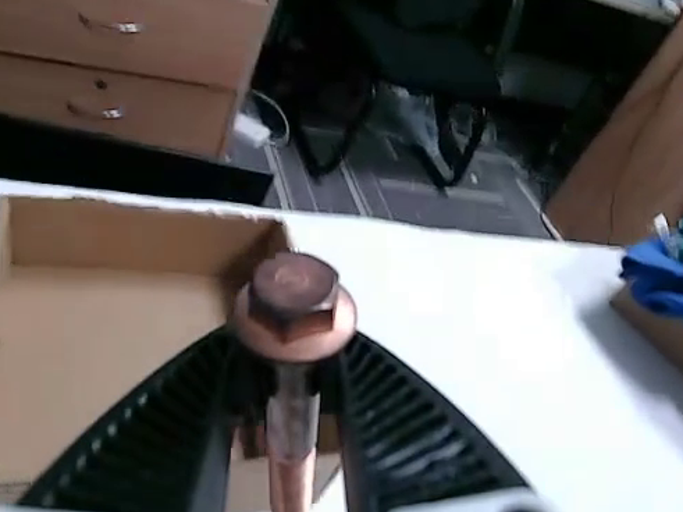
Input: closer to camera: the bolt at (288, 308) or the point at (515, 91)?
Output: bolt at (288, 308)
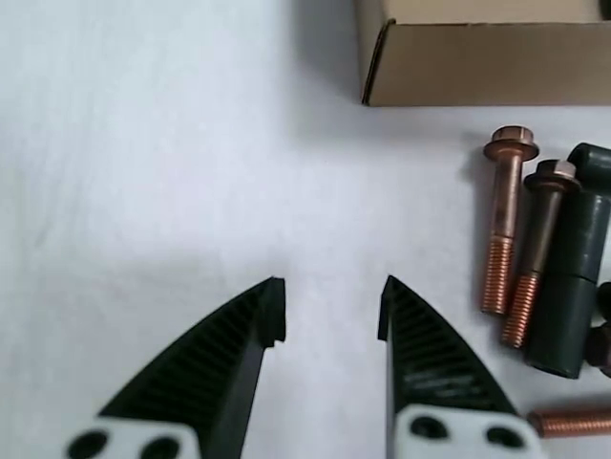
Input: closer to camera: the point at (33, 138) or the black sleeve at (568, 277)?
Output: black sleeve at (568, 277)
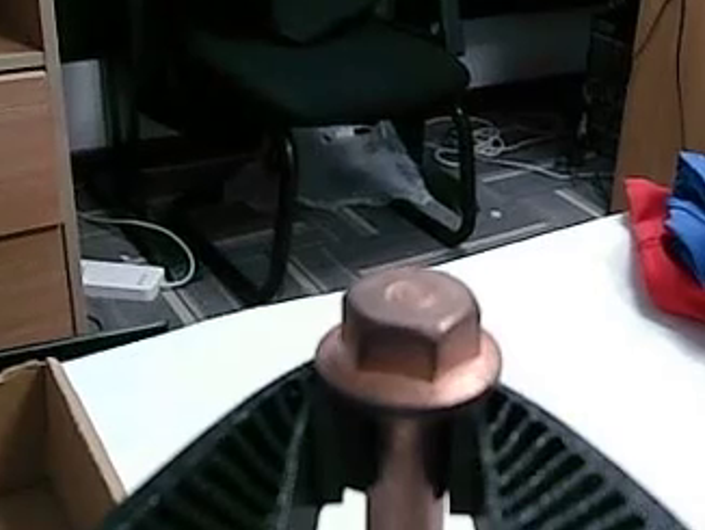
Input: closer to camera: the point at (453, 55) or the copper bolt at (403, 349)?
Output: copper bolt at (403, 349)
